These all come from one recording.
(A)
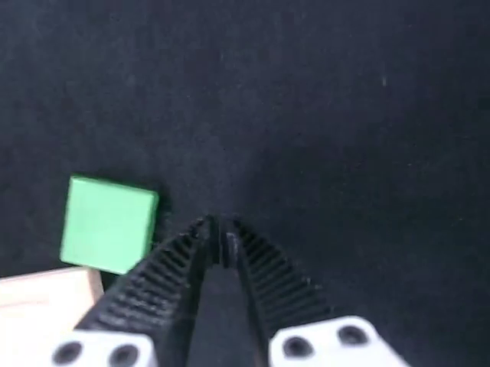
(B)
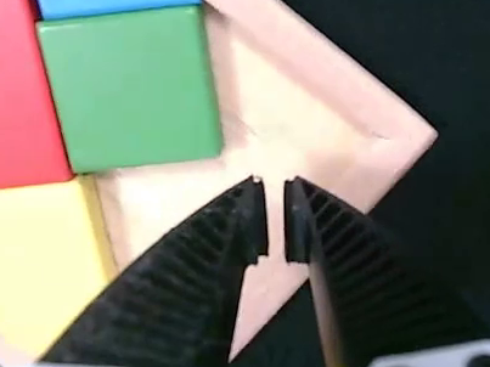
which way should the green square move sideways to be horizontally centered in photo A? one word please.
Right.
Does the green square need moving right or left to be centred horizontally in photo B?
Right.
